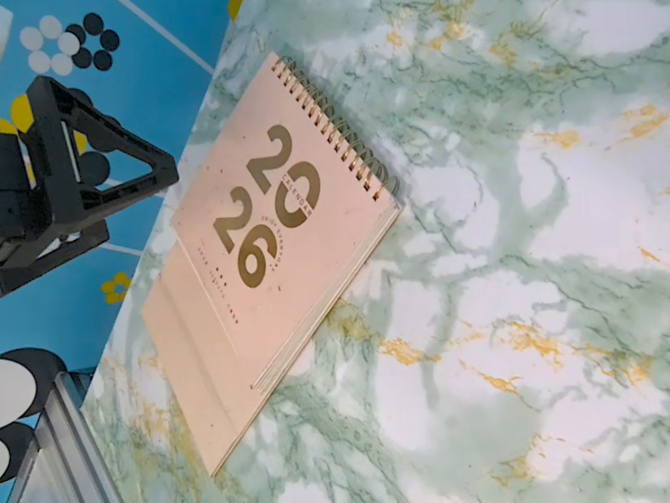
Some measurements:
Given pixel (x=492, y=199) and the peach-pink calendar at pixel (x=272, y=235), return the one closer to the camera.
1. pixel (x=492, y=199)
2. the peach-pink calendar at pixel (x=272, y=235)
1.
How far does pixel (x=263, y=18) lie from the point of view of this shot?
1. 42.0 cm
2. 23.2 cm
1.
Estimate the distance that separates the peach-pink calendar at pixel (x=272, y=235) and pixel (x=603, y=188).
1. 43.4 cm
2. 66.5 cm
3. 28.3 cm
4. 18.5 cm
4.
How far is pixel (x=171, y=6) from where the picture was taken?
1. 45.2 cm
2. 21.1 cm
1.
